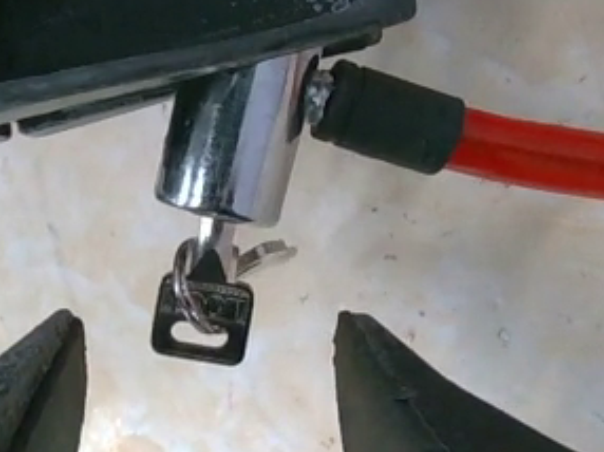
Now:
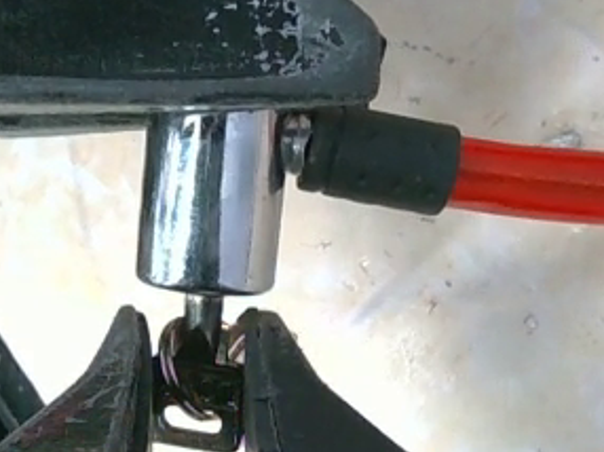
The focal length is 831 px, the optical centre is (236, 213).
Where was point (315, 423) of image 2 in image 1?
on the gripper
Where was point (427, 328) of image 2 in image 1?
hidden
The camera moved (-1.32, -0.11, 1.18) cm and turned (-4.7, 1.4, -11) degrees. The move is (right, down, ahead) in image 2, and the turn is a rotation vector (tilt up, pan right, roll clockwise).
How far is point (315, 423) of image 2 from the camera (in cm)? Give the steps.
Match in image 1: it moves with the camera, so can't triangulate
Estimated depth ≈ 9.2 cm
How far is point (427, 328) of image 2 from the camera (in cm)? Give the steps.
Match in image 1: hidden, so can't triangulate
Estimated depth ≈ 19.8 cm
